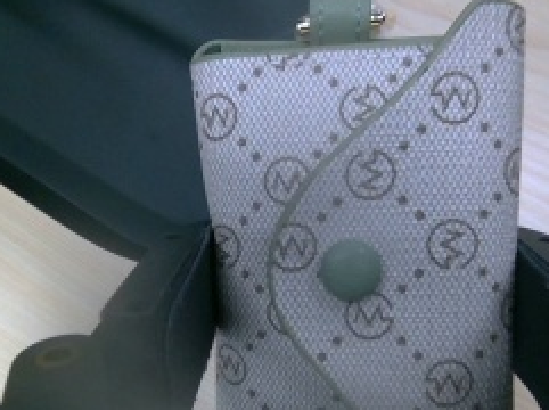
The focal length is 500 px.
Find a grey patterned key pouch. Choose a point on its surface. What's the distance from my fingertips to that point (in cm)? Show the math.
Where the fingertips would meet: pixel (347, 265), depth ≈ 11.2 cm
Grey patterned key pouch: pixel (361, 128), depth ≈ 8.0 cm
Forward = object depth − fingertip depth = 8.0 − 11.2 = -3.2 cm
Right of the fingertips ≈ 0.0 cm
Down from the fingertips ≈ -2.5 cm
Straight-line distance = √(forward² + right² + down²) = √((-3.2)² + 0.0² + (-2.5)²) = 4.1 cm
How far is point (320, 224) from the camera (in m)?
0.083
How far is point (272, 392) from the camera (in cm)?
8.9
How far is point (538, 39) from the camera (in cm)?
21.1
